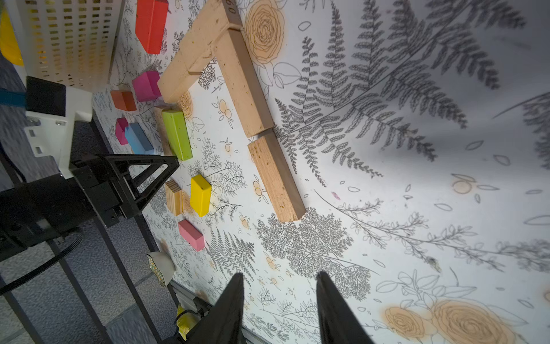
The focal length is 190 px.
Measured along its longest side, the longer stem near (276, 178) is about 76 mm.
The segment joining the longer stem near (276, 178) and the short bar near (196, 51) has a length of 134 mm.
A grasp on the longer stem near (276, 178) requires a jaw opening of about 28 mm.
